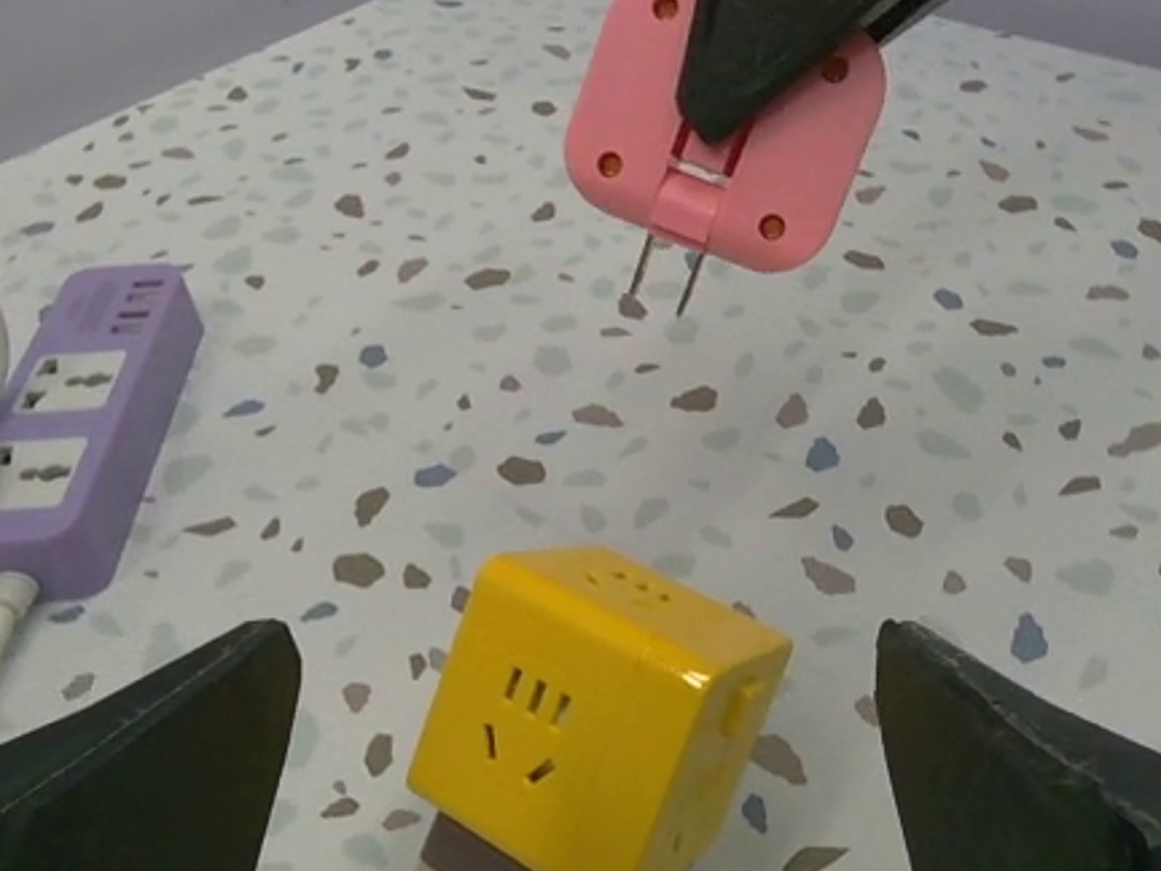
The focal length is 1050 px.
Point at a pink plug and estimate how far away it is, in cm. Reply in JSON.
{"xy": [759, 197], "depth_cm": 23.1}
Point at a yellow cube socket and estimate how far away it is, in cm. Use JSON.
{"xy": [603, 700], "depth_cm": 21.5}
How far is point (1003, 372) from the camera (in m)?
0.429
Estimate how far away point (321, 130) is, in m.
0.591
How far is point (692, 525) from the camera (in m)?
0.372
